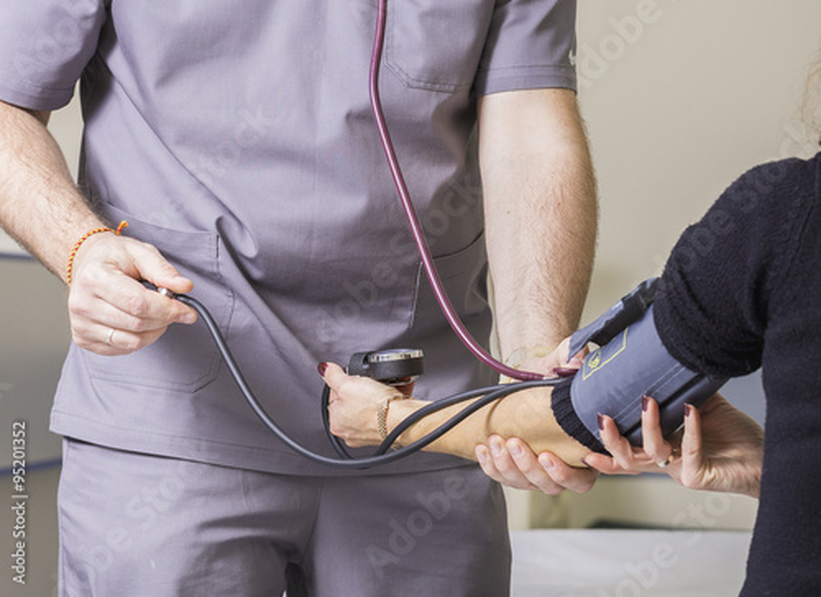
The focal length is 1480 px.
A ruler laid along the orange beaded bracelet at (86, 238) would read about 0.07 m.
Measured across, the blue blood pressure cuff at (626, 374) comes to 0.14 m.
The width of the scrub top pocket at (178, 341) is 0.15 m.
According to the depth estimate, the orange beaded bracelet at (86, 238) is 1.31 m from the camera.
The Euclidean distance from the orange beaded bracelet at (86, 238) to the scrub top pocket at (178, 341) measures 0.15 m.
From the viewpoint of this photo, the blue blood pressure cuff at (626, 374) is 1.13 m away.
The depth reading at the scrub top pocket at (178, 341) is 1.40 m.
